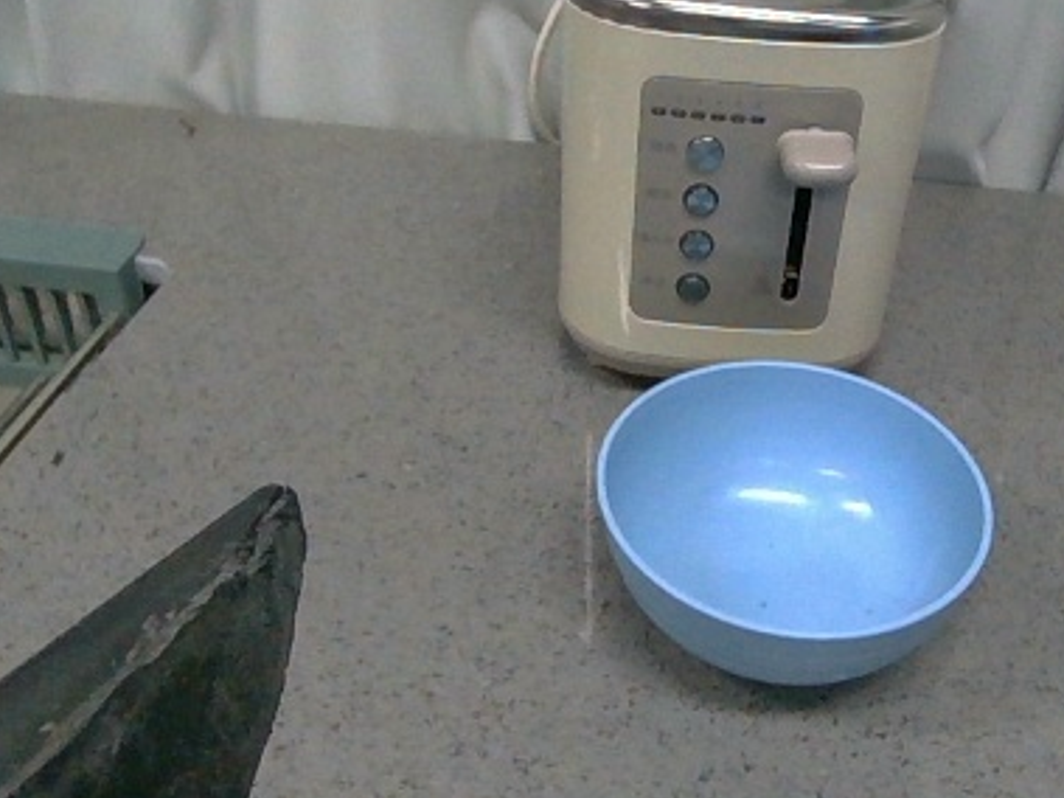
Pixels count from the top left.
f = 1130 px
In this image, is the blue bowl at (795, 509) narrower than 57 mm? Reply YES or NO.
NO
